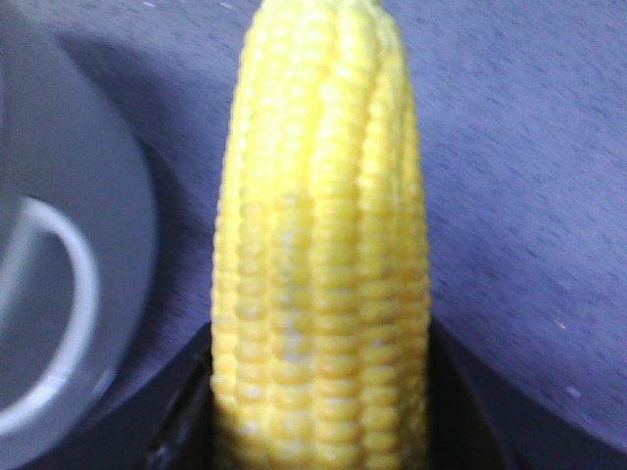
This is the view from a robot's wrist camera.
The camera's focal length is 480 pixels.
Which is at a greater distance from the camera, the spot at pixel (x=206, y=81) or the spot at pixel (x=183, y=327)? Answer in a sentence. The spot at pixel (x=206, y=81) is more distant.
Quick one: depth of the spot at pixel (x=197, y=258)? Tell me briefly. Depth: 272 mm.
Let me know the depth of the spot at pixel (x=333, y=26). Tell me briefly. Estimated at 90 mm.
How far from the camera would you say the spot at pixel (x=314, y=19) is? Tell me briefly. 91 mm.
